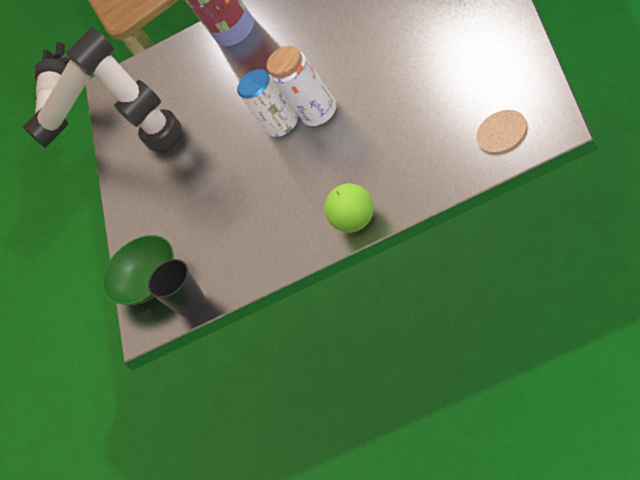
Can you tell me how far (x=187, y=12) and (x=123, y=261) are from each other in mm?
1648

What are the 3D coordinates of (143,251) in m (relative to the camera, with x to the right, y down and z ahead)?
(-0.318, 0.021, 3.071)

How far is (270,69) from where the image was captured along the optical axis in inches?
117.78

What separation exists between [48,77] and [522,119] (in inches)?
39.46

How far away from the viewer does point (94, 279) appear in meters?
4.142

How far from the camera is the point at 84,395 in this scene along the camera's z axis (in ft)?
12.897

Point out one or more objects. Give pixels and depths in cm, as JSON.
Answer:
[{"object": "coaster", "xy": [501, 131], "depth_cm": 286.8}, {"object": "bowl", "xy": [135, 269], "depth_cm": 307.2}]

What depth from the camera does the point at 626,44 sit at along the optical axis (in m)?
3.804

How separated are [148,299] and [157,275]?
0.217 ft

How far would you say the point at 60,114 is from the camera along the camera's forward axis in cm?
324.5

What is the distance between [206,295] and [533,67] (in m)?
0.689

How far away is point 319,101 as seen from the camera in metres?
3.040

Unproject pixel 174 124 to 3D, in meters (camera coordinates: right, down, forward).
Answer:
(-0.275, -0.218, 3.221)

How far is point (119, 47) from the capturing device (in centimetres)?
463.1

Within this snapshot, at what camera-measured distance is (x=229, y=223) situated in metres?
3.041

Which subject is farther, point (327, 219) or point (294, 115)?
point (294, 115)

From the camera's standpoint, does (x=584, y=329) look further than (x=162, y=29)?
No

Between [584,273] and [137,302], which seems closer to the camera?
[137,302]
